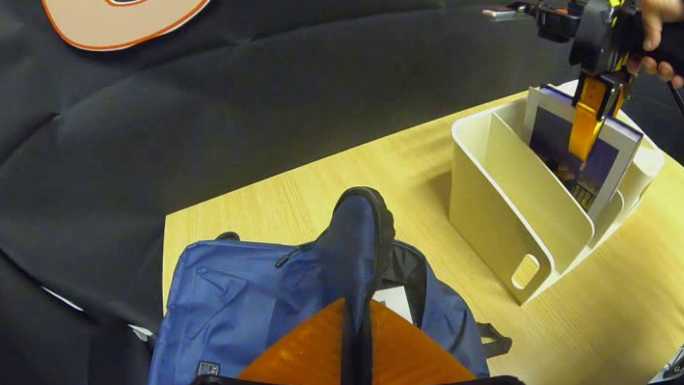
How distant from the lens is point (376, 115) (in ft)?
2.047

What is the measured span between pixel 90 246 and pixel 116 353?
30.8cm

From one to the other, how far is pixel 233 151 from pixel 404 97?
0.371 m

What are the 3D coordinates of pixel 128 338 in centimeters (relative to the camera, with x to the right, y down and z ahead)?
(-55.9, 44.2, 58.0)

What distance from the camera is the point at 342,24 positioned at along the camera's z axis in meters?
0.421

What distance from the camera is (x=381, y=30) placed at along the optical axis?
0.453m

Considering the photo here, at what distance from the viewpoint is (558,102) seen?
312mm

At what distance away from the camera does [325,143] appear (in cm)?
64.2

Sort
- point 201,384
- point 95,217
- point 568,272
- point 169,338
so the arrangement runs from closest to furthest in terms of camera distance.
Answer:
point 201,384 < point 169,338 < point 568,272 < point 95,217

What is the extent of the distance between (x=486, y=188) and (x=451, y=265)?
0.164m

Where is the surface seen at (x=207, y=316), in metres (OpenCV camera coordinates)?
(-0.166, 0.177, 0.330)

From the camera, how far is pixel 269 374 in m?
0.080

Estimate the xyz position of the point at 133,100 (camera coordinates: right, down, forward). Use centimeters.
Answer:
(-34.2, -16.6, 40.0)

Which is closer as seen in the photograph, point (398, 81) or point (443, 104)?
point (398, 81)

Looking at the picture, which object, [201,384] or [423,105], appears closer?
[201,384]

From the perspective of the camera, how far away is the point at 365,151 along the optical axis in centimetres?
67.1

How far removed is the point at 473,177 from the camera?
380 millimetres

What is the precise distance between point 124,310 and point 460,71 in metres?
1.067

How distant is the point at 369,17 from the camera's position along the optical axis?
0.423 metres

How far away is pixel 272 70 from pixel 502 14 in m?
0.363

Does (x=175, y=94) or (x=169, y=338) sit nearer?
(x=169, y=338)

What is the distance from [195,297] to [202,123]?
0.330 meters

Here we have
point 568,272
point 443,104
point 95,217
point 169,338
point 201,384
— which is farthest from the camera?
point 443,104
